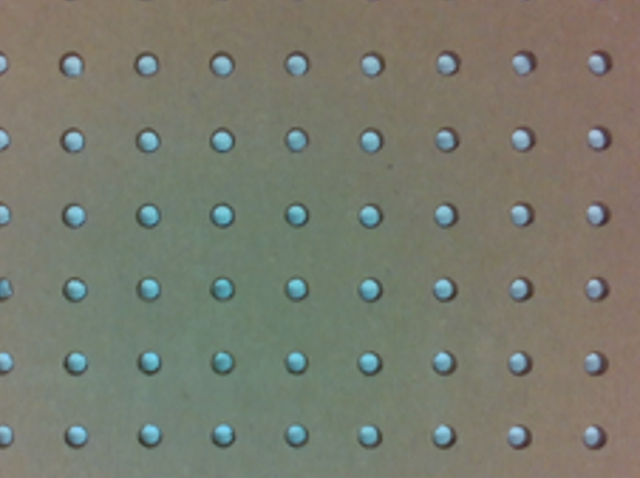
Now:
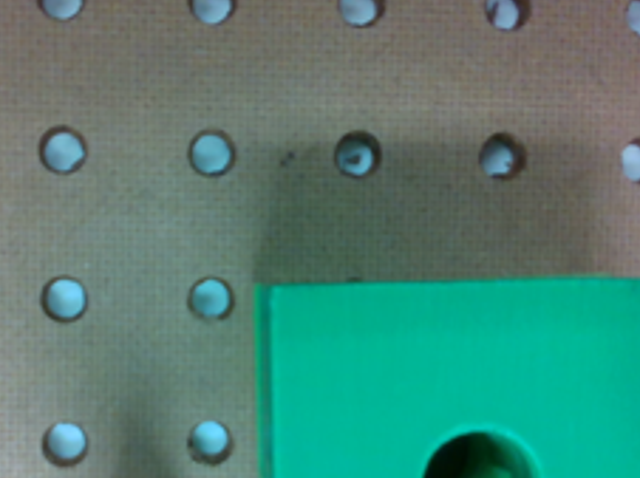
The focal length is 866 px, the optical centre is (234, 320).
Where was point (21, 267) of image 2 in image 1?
out of view
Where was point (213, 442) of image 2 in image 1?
out of view
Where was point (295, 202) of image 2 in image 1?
out of view
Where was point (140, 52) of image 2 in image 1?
out of view
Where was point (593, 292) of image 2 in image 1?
out of view
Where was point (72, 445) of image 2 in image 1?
out of view
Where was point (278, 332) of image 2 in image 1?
out of view
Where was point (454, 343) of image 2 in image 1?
out of view
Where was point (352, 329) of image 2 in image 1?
out of view
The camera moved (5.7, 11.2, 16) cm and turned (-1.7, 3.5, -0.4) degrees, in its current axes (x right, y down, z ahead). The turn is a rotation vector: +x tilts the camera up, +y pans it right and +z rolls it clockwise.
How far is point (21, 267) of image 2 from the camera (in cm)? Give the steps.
In image 1: out of view, so can't triangulate
Depth by eye ≈ 14.9 cm
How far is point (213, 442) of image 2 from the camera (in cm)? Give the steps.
In image 1: out of view, so can't triangulate
Depth by eye ≈ 15.6 cm
